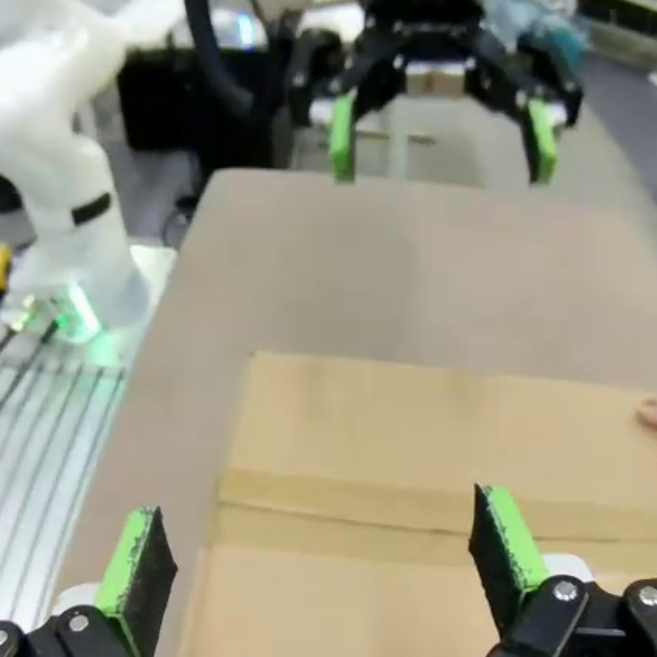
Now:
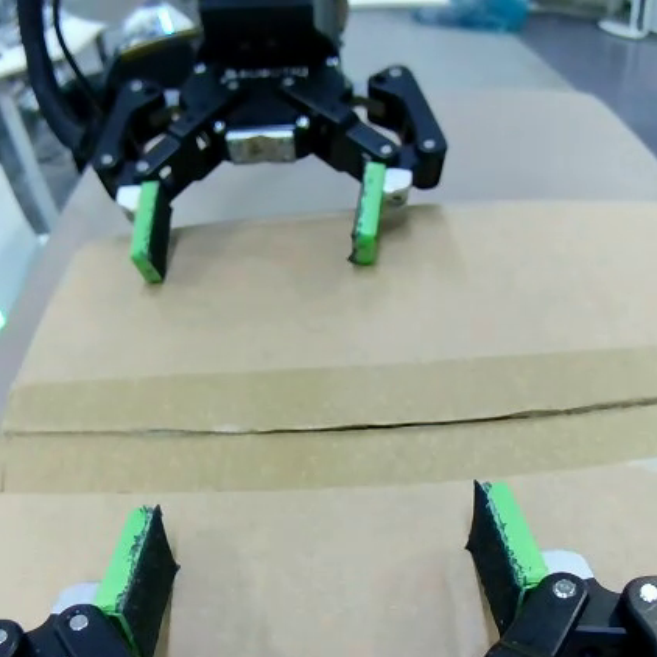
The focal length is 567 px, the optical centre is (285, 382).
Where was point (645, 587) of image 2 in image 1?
on the gripper
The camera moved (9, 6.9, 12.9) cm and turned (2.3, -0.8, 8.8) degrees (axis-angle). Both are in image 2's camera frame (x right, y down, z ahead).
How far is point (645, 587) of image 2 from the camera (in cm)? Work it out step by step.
Same point in image 1: it moves with the camera, so can't triangulate
Depth by eye ≈ 8.4 cm
